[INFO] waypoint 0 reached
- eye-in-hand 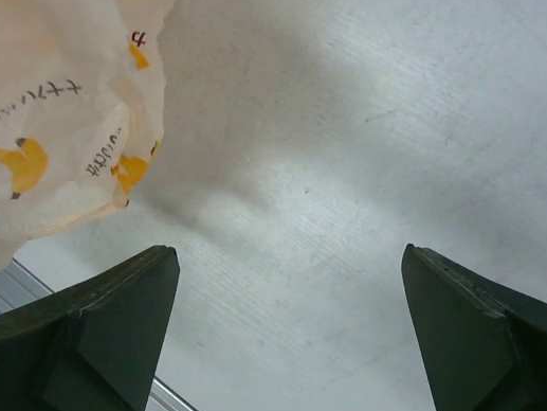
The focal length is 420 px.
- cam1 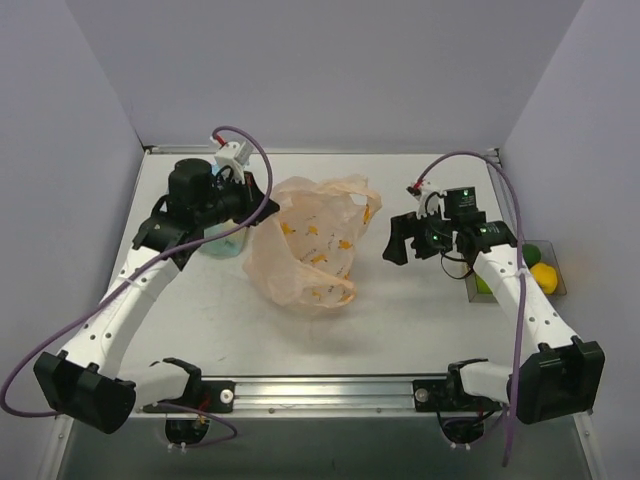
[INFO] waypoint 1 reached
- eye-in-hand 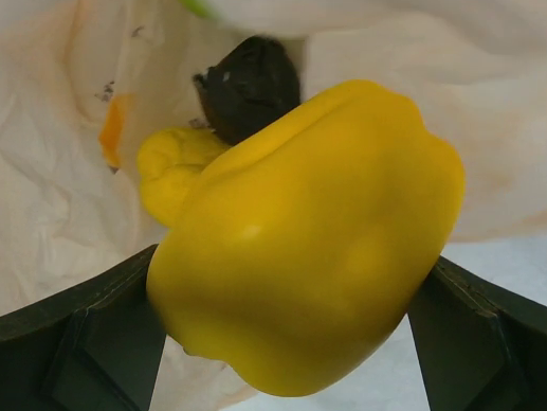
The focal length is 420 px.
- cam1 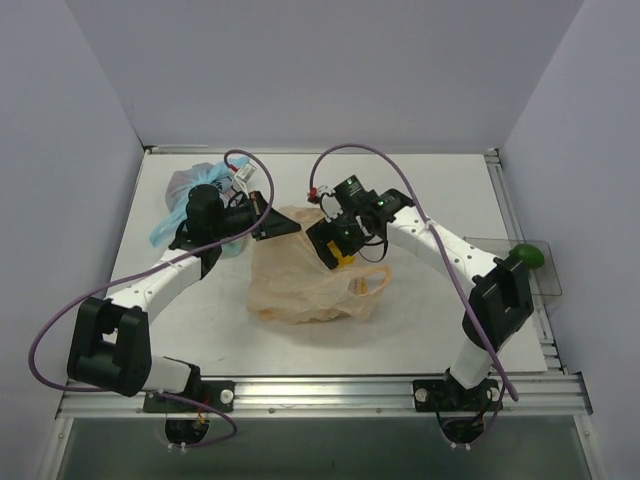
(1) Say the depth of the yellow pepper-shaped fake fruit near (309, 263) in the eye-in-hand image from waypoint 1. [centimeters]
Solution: 10 cm
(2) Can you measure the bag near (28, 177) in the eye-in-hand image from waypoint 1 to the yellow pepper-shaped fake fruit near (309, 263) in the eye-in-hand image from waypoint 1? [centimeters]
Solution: 31 cm
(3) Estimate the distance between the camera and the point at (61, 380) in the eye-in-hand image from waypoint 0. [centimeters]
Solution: 8 cm
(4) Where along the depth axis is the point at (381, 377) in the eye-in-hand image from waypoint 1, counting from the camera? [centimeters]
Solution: 33 cm
